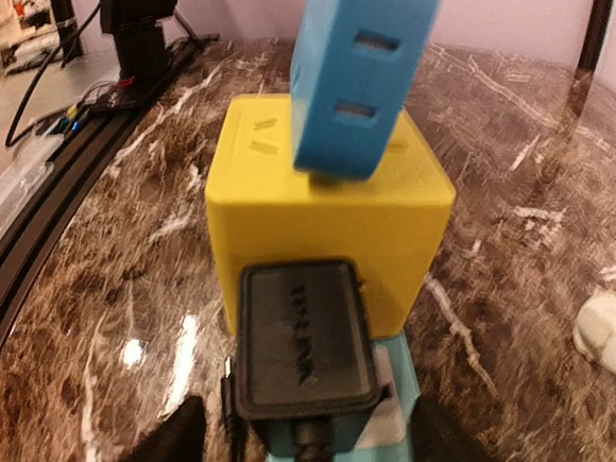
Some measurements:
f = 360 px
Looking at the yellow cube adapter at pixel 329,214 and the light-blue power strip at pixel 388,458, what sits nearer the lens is the yellow cube adapter.
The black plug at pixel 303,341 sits 7.0 cm from the camera.
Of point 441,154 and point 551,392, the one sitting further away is point 441,154.
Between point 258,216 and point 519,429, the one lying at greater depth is point 519,429.
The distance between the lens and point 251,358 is 6.8 cm.
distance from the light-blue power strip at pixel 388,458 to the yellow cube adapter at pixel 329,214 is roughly 9.4 cm
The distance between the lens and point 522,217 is 20.8 cm.
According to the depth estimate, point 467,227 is 20.1 cm from the camera.
